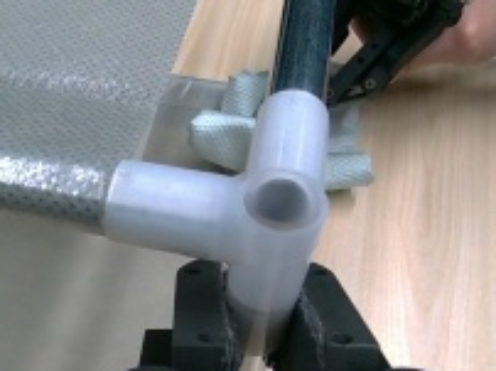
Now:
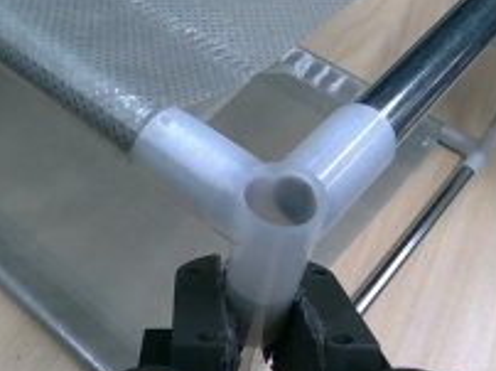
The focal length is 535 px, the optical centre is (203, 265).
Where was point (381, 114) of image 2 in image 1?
moved
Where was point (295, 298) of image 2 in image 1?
on the gripper
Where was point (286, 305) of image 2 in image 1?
on the gripper
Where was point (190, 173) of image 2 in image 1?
moved
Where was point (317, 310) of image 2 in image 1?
on the gripper
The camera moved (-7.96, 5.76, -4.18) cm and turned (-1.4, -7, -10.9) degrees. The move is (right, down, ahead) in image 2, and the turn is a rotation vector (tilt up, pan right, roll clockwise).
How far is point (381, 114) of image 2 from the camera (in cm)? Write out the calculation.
Same point in image 1: it moved, so can't triangulate
Depth by eye: about 9.0 cm
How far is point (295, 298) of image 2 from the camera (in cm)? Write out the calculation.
Same point in image 1: it moves with the camera, so can't triangulate
Depth by eye: about 9.1 cm
